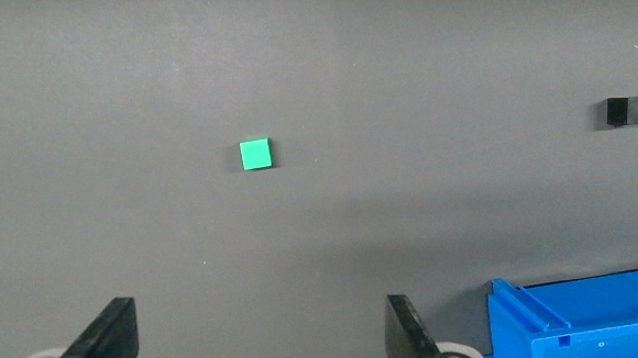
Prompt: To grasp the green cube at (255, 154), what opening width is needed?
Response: 4.1cm.

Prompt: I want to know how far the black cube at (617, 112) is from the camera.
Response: 55.3cm.

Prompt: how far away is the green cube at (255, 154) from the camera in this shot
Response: 54.4cm.

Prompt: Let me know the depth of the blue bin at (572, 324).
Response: 47.9cm.

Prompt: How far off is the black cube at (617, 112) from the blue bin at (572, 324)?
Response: 28.2cm.

